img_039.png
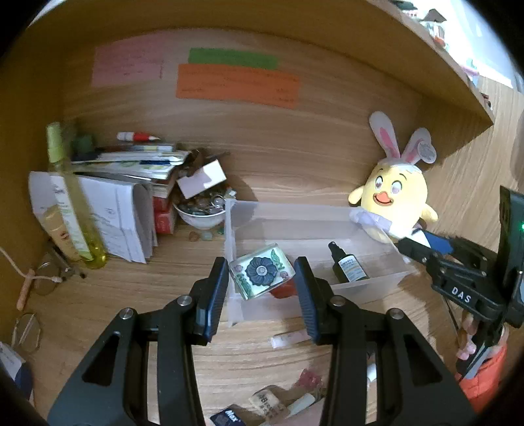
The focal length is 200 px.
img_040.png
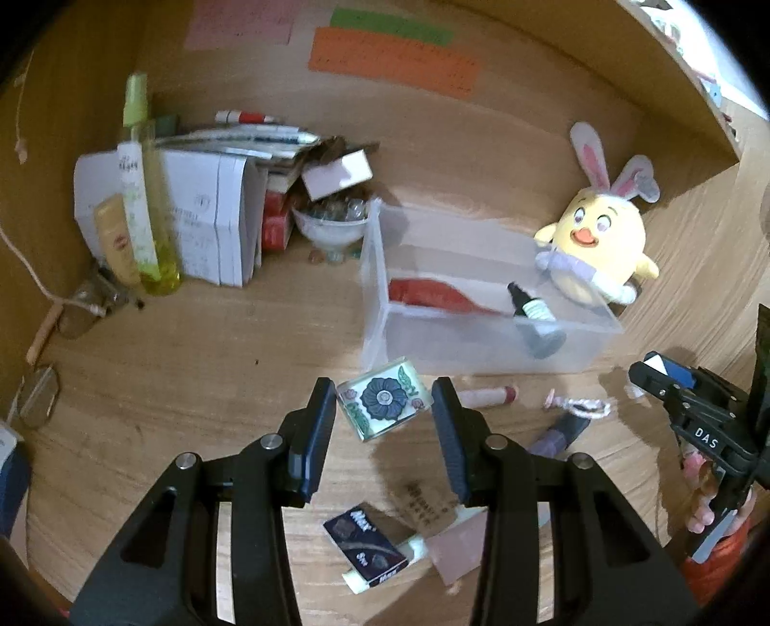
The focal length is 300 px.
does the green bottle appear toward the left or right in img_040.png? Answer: left
